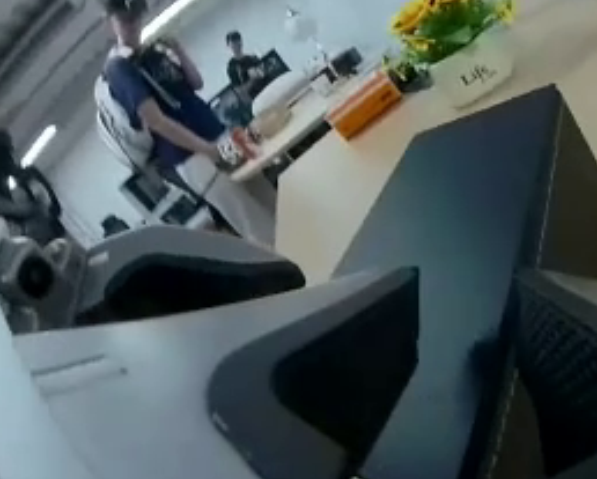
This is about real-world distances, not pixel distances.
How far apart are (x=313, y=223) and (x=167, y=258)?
387mm

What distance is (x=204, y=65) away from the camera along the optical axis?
13.595 ft

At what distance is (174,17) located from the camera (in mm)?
3860

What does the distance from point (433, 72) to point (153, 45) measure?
1.611 meters

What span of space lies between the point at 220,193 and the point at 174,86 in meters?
0.517

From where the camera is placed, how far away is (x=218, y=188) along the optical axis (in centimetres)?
168.6

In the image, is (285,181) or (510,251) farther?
(285,181)

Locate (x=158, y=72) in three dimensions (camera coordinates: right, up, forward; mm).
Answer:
(-683, 679, 1583)

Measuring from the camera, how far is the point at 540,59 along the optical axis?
0.345 m

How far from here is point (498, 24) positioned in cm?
34.4

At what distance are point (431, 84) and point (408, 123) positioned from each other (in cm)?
12.9

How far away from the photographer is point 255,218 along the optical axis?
178.2 centimetres

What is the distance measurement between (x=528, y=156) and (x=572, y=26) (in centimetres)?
42.2

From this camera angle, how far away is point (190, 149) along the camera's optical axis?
1604 millimetres

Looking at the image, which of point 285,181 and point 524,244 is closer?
point 524,244

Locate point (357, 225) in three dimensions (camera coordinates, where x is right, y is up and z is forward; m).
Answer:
(0.072, 0.016, 0.457)

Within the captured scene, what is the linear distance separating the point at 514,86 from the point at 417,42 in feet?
0.482

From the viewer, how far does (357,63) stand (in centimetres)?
154.6

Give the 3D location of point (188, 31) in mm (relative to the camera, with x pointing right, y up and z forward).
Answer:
(-1482, 2250, 3937)

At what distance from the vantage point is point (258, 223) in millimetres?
1794
